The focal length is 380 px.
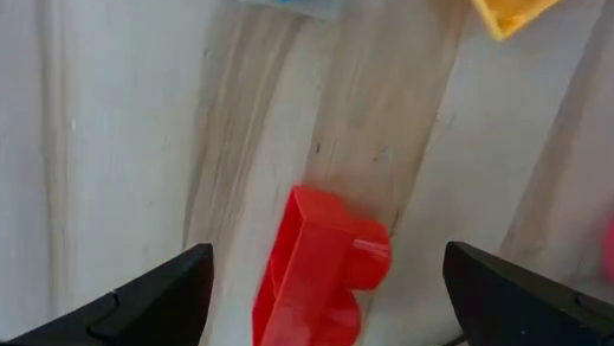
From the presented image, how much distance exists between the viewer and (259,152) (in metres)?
0.146

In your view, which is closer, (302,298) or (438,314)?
(302,298)

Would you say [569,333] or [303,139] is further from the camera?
[303,139]

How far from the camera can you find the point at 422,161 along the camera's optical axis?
14.9 cm

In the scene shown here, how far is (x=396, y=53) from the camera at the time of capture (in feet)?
0.450

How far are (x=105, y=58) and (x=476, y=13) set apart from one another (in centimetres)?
12.9

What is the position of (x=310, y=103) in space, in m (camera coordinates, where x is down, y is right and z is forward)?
(-0.025, 0.001, 0.141)

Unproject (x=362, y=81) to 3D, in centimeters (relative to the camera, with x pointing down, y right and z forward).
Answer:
(-3.3, 2.0, 14.0)

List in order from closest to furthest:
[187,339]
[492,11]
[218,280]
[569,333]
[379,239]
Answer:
[569,333] → [187,339] → [492,11] → [379,239] → [218,280]

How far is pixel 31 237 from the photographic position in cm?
15.5

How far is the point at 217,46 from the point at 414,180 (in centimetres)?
8.9

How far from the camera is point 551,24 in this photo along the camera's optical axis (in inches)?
5.33

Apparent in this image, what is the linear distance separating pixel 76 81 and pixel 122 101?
17 millimetres

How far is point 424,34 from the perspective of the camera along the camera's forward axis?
0.135 m

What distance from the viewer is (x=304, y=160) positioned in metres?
0.148

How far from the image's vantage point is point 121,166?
0.147 metres

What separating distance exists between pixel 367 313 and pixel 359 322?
0.089 ft

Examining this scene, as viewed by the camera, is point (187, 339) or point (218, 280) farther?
point (218, 280)

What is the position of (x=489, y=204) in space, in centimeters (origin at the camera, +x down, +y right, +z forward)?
(1.3, 7.3, 15.5)

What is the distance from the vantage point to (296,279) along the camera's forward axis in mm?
127

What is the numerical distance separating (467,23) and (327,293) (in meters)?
0.104

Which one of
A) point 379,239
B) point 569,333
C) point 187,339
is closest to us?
point 569,333

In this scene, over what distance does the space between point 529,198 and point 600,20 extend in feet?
0.217
